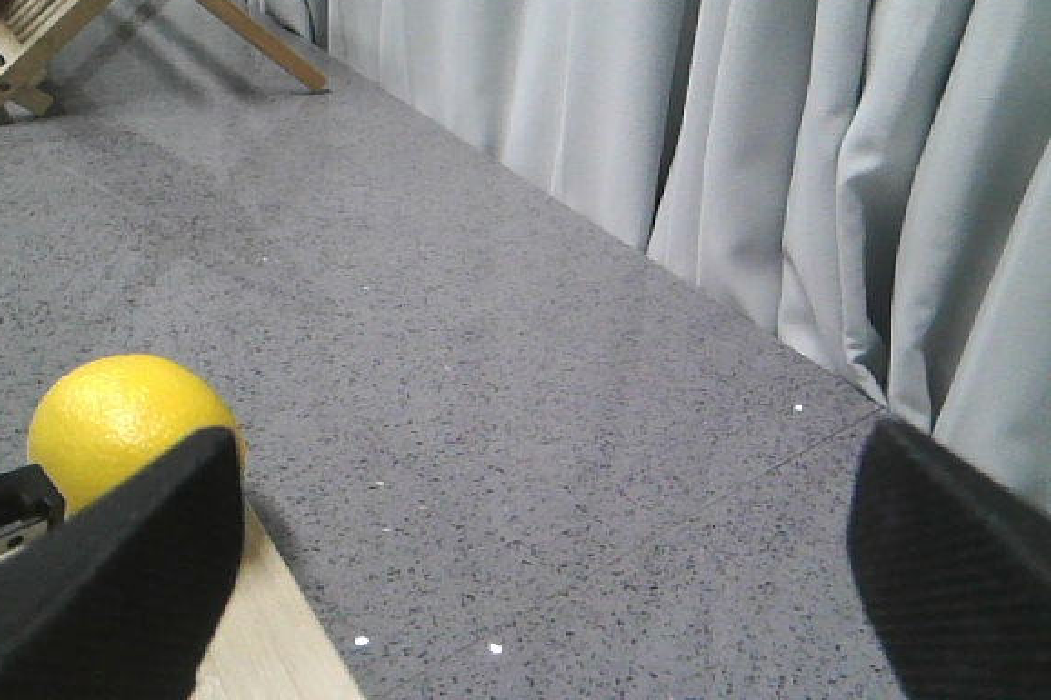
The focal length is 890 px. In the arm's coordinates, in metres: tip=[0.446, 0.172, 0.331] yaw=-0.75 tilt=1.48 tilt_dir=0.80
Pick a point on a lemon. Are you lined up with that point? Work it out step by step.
Lemon: at (117, 410)
Where the gripper would land if lowered vertically: below the picture
Error right in the picture ≈ -0.141 m
Error up in the picture ≈ 0.172 m
Picture right, in the arm's axes = (cos(yaw), sin(yaw)) = (cos(-0.75), sin(-0.75)) = (0.732, -0.682)
Picture up, in the arm's axes = (-sin(yaw), cos(yaw)) = (0.682, 0.732)
Move = error right * picture right + error up * picture up = -0.141 * (0.732, -0.682) + 0.172 * (0.682, 0.732) = (0.014, 0.222) m
Target = tip + move = (0.446, 0.172) + (0.014, 0.222) = (0.460, 0.394) m
Length of the move = sqrt(0.014^2 + 0.222^2) = 0.222 m
Lined up (within 0.02 m)? 0.222 >= 0.02, so no
